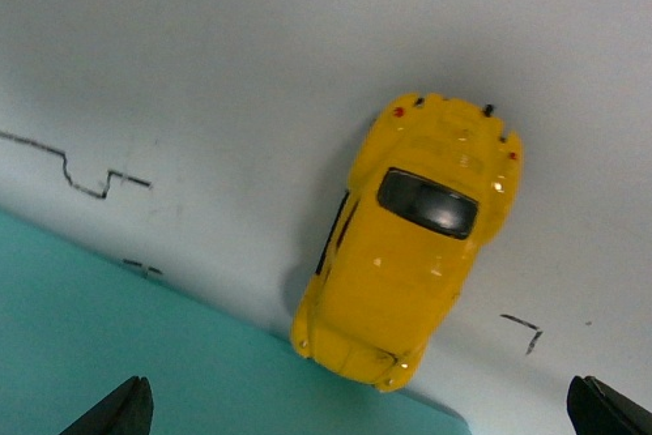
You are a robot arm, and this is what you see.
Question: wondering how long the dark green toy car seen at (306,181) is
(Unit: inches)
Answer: can't see any dark green toy car

Question: is there a yellow toy car here
Answer: yes

